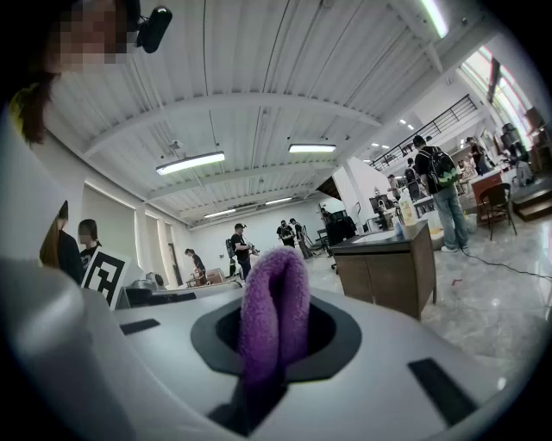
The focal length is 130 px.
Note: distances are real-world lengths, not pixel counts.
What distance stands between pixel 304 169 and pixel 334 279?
9.646 feet

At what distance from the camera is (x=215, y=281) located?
3.736 meters

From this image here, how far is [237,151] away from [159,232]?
10.509 ft

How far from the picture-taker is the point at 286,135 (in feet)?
7.566

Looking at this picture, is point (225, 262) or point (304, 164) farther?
point (225, 262)

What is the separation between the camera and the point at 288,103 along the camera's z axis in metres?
1.454

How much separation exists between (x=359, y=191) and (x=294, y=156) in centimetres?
208.4

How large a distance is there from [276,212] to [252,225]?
1086mm

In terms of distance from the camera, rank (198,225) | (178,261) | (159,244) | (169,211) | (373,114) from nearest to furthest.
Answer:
(373,114), (159,244), (169,211), (178,261), (198,225)

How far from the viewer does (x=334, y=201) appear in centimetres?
567.3

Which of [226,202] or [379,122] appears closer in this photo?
[379,122]

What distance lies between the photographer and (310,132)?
2.363 meters

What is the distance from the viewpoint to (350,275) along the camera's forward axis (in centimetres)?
106.9

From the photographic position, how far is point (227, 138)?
1.922 m

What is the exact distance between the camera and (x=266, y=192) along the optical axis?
4.832 m

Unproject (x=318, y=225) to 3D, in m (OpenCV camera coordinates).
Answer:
(1.761, 0.155, 5.617)

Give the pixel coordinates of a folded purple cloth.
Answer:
(279, 283)

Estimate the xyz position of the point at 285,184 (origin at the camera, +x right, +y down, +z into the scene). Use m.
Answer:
(0.231, -1.381, 4.739)
